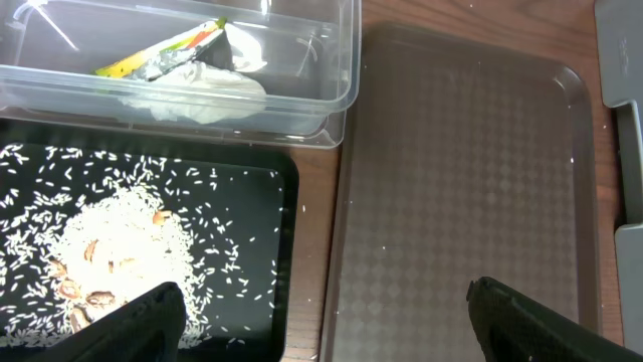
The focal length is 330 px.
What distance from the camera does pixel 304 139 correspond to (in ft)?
1.084

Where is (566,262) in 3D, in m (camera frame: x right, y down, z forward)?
(0.272, 0.091, 0.363)

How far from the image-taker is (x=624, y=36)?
40.1 cm

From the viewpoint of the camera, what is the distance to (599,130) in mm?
405

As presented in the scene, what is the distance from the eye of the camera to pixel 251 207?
0.311 meters

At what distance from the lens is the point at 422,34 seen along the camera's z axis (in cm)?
37.9

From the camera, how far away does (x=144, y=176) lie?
11.74 inches

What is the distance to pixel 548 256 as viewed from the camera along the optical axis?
36.0 centimetres

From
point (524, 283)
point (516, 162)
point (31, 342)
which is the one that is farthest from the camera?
point (516, 162)

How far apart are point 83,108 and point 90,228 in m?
0.104

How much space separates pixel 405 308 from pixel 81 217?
310 mm

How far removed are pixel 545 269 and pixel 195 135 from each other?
395 mm

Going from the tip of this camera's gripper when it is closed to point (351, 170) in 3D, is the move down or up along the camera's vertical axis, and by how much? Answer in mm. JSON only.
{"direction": "up", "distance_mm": 45}

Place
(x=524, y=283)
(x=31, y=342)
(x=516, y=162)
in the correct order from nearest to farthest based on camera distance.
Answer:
(x=31, y=342) → (x=524, y=283) → (x=516, y=162)

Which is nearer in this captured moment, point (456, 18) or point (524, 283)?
point (524, 283)

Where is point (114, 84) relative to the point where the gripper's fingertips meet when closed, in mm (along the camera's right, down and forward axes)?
(-136, -97, 116)

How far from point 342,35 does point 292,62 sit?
94 millimetres

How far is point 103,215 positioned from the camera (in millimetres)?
286

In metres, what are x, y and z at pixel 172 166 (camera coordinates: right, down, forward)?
(-0.142, -0.014, 0.304)

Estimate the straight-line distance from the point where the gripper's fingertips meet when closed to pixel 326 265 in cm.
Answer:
22.5

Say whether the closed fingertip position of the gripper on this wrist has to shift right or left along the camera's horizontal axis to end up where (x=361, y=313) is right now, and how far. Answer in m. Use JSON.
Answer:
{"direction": "right", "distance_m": 0.037}

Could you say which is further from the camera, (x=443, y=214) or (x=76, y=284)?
(x=443, y=214)

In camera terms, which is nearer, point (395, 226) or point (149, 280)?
point (149, 280)

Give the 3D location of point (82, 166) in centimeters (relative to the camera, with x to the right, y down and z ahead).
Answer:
(-21.7, -1.4, 29.0)

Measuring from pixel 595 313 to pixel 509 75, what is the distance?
28.4 centimetres

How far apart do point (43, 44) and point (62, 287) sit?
0.224 metres

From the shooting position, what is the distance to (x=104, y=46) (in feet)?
1.028
